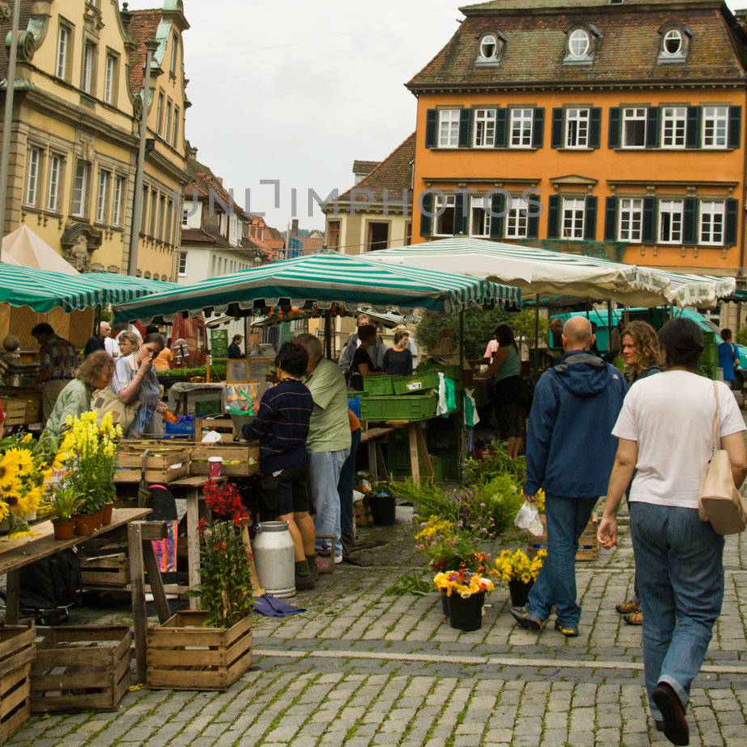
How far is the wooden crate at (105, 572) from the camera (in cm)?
893.0
